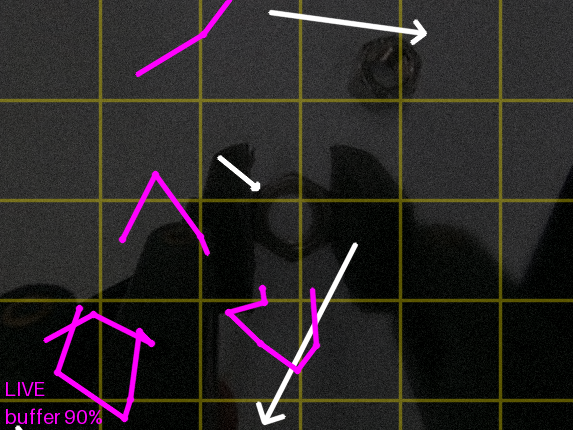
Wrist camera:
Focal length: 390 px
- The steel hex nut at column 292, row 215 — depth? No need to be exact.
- about 131 millimetres
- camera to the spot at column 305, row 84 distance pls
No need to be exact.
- about 138 millimetres
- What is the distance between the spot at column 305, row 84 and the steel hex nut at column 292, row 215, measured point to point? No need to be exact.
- about 47 millimetres
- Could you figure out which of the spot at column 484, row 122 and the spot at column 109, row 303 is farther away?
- the spot at column 484, row 122
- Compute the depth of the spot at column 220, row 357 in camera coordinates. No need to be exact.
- about 133 millimetres
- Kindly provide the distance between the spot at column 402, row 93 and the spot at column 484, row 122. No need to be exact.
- about 38 millimetres
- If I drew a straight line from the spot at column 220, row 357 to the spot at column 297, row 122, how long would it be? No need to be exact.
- about 86 millimetres
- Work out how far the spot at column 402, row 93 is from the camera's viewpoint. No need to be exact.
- about 131 millimetres
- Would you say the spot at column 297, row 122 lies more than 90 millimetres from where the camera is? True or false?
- true
